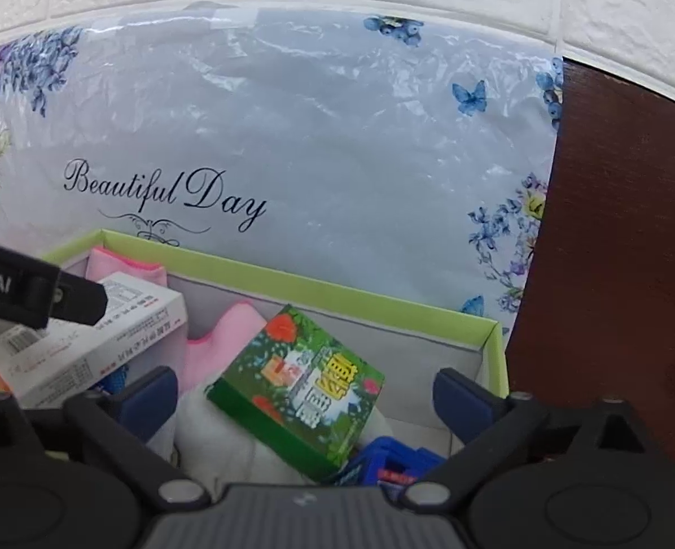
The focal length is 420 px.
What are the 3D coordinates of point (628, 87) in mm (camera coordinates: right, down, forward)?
(164, -101, 174)

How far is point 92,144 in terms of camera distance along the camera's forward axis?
25.5cm

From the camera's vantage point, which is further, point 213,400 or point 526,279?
point 526,279

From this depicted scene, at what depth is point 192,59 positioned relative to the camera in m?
0.221

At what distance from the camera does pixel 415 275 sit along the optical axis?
0.235 metres

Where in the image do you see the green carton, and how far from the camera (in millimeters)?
[302,388], 172 millimeters

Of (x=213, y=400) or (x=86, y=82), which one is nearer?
(x=213, y=400)

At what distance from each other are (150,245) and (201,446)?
153mm

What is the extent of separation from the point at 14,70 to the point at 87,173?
13.9 centimetres

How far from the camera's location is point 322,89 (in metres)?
0.212

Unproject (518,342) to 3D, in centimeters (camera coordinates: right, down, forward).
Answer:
(11.0, 4.1, 23.5)

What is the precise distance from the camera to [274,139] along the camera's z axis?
0.745 feet

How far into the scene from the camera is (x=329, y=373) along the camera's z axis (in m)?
0.186

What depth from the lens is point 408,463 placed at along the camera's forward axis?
141mm

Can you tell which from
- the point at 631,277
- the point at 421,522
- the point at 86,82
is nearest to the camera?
the point at 421,522

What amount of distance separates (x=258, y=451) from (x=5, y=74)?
0.373 metres

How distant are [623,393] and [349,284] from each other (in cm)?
20.3

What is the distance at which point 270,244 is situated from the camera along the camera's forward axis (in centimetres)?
24.8
